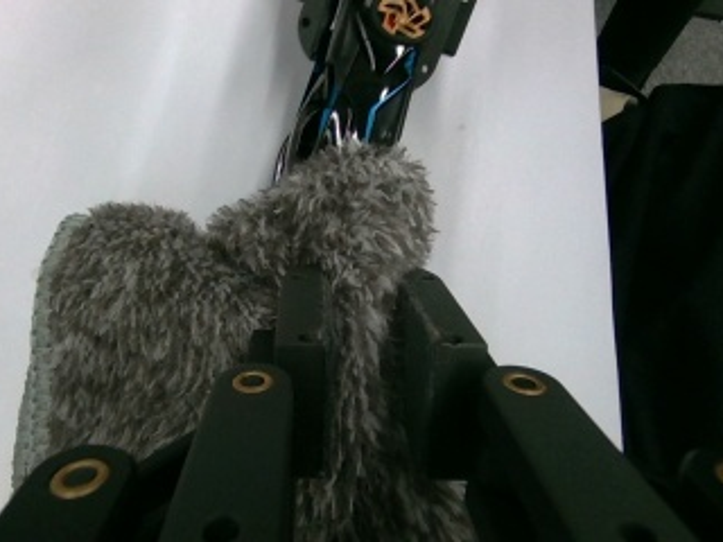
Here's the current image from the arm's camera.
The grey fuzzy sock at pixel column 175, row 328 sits 0.094 meters from the camera.
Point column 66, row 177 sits 0.190 meters from the camera.
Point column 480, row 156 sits 0.219 meters from the camera.
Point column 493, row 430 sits 0.067 meters from the camera.
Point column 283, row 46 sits 0.221 meters from the camera.
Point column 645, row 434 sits 0.264 meters from the camera.
